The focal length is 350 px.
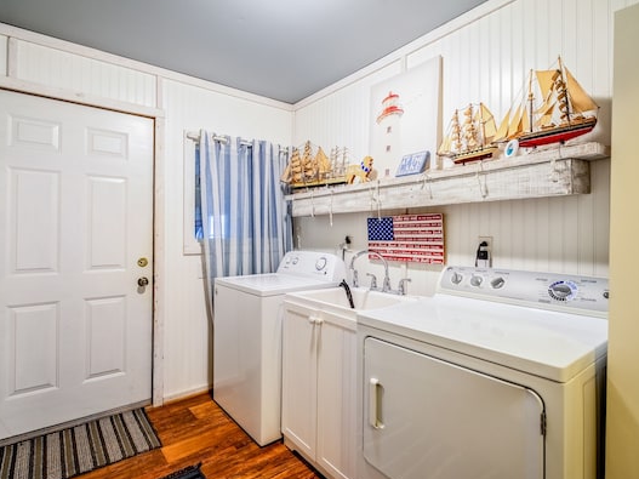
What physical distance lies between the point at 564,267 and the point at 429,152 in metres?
0.88

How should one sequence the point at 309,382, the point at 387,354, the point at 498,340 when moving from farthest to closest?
the point at 309,382
the point at 387,354
the point at 498,340

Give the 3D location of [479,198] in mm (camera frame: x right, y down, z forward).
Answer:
(743, -191, 1633)

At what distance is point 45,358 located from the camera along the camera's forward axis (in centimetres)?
212

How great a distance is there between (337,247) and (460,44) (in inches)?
58.6

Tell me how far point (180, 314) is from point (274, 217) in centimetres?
104

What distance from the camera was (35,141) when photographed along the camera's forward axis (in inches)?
81.8

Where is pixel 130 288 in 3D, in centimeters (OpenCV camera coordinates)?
(-130, 33, 239)

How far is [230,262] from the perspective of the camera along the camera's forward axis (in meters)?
2.67

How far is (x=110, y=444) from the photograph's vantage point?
2032 millimetres

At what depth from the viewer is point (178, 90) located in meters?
2.57

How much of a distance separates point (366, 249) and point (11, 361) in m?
2.26

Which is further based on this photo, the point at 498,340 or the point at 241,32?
the point at 241,32

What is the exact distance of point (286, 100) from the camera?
3.04 metres

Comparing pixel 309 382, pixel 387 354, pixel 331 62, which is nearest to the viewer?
pixel 387 354

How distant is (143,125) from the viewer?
2.44 meters

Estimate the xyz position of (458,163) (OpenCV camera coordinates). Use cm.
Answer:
(70, -38, 177)

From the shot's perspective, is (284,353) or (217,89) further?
(217,89)

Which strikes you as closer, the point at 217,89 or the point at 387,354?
the point at 387,354

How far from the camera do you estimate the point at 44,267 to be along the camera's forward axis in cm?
211

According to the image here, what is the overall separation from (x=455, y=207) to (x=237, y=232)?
1.59m

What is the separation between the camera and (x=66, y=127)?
216 cm

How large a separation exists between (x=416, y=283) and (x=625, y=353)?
1178mm
